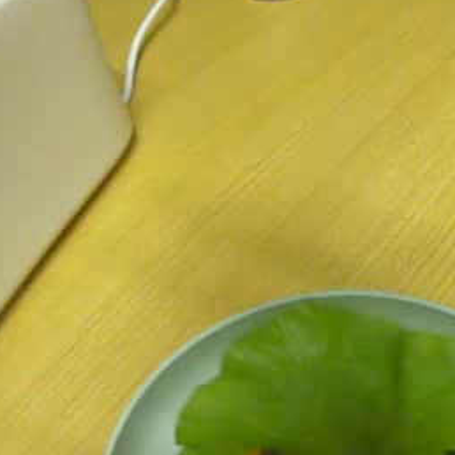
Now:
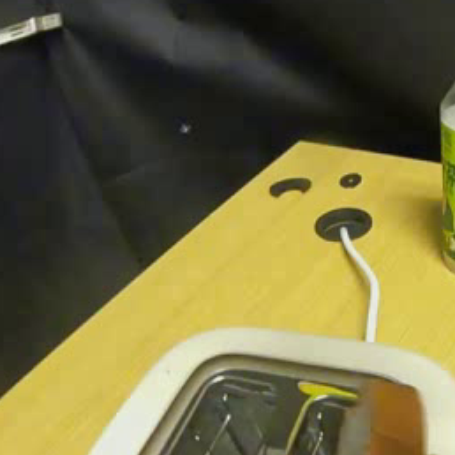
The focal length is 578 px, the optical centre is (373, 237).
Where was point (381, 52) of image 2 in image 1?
out of view
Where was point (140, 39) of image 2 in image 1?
out of view
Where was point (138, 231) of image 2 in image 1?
hidden
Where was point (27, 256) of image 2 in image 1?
out of view
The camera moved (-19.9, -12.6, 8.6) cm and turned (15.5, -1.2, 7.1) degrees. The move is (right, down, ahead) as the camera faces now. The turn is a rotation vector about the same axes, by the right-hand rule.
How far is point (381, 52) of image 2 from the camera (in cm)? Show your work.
Same point in image 1: out of view, so can't triangulate
Estimated depth ≈ 59.6 cm
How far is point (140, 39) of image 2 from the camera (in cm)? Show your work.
Same point in image 1: out of view, so can't triangulate
Estimated depth ≈ 67.6 cm
